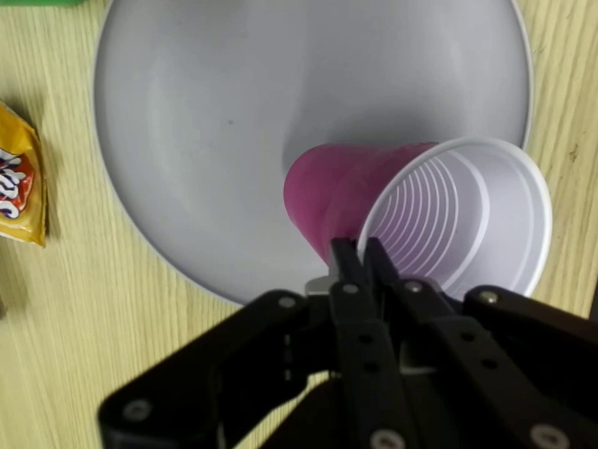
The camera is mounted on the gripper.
<question>What distance separates pixel x=520, y=401 from the camera in metres? Number only.</question>
<answer>0.079</answer>
<question>Looking at this photo, what's the depth of pixel x=184, y=325 in metres? Number only.</question>
<answer>0.352</answer>
<question>Give me the range from the camera to pixel x=235, y=230. I need it in metres. Number only.</question>
<answer>0.321</answer>
<question>How far away from the viewer does pixel x=312, y=392 sit in metres? Number only.</question>
<answer>0.093</answer>
<question>Of pixel x=64, y=158 and pixel x=328, y=300, which lies nearer to the camera?</question>
<answer>pixel x=328, y=300</answer>
<question>How far does the camera sit from pixel x=451, y=126 in metres? Number only.</question>
<answer>0.287</answer>
